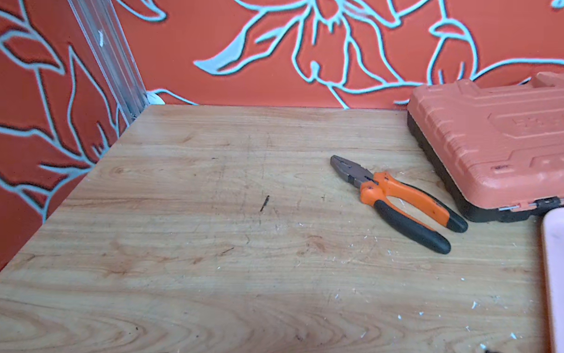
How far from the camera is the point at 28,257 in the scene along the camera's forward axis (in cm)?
33.7

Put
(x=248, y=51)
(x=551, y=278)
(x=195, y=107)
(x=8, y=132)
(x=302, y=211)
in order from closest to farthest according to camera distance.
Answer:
(x=551, y=278), (x=302, y=211), (x=8, y=132), (x=248, y=51), (x=195, y=107)

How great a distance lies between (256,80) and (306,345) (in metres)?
0.386

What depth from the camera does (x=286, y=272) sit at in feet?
0.932

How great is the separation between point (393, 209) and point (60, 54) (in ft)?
1.471

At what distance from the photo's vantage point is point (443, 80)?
0.451m

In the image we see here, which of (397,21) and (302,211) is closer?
(302,211)

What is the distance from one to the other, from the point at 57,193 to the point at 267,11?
0.353 meters

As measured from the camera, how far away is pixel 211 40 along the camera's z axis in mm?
488

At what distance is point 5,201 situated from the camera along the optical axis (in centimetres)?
38.2

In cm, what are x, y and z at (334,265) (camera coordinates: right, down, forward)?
(5.0, 7.7, 28.2)

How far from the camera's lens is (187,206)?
0.365 m

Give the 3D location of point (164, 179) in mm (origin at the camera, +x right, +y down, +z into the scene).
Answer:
(-138, 4, 404)

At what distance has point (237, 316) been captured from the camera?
260 mm

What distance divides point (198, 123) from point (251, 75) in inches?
4.26

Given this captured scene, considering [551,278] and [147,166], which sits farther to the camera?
[147,166]

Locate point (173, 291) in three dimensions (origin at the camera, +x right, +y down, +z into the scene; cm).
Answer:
(-9.3, 9.5, 28.7)

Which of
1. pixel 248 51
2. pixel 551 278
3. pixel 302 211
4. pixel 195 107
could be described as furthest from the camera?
pixel 195 107

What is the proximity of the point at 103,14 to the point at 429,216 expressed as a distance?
19.43 inches

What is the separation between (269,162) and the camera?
1.338 ft

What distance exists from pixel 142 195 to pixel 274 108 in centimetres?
22.2

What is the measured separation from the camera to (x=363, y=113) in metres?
0.464

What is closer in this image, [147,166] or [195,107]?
[147,166]
